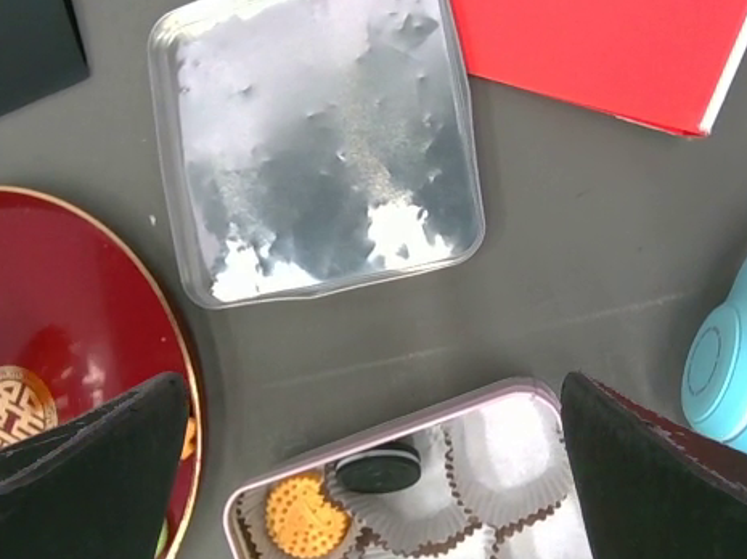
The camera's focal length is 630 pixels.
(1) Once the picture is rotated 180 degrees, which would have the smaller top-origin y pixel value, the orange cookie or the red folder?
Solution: the orange cookie
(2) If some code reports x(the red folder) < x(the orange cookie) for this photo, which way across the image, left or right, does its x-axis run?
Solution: left
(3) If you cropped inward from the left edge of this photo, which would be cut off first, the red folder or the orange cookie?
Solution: the orange cookie
